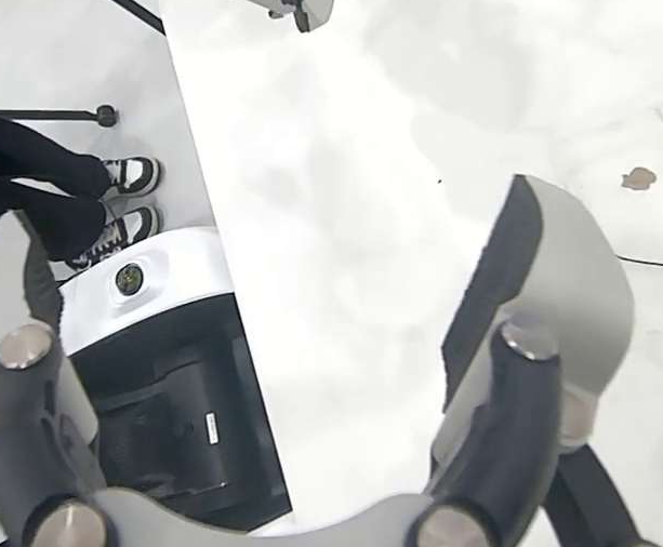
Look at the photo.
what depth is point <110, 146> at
about 48.1 in
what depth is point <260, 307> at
about 14.0 in
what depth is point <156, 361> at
about 28.8 in
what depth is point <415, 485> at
about 11.9 in
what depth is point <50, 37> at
about 55.1 in
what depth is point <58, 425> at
about 3.1 in
